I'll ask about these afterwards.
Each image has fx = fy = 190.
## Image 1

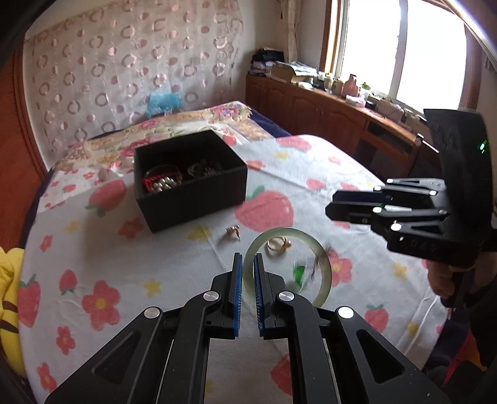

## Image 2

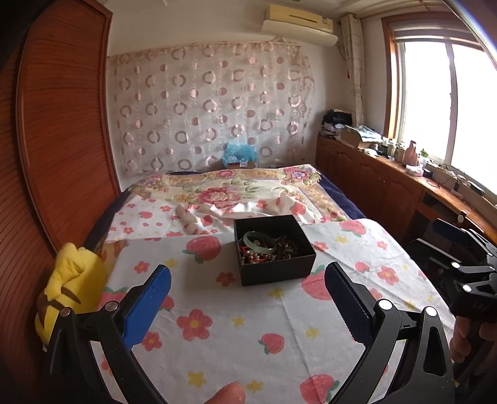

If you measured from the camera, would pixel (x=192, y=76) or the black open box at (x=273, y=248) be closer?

the black open box at (x=273, y=248)

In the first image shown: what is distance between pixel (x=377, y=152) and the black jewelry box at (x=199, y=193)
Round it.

167 centimeters

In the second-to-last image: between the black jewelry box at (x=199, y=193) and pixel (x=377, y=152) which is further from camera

pixel (x=377, y=152)

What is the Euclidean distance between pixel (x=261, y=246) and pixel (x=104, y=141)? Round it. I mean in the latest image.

119 centimeters

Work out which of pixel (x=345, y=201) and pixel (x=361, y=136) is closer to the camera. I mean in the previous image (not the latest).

pixel (x=345, y=201)

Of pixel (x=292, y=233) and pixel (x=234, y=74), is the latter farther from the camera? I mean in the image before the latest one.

yes

